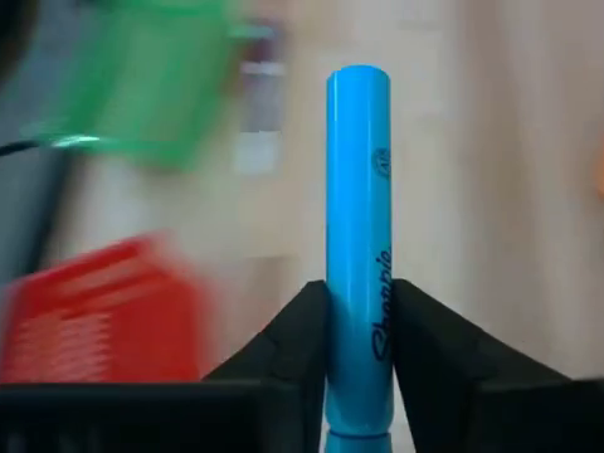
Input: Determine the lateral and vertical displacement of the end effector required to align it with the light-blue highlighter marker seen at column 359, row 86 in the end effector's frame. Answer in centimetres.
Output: The gripper should go 0.1 cm left and 5.4 cm up.
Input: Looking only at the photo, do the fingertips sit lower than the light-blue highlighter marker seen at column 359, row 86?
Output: Yes.
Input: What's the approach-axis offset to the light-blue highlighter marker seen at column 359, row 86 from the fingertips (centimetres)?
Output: 1.0 cm ahead.
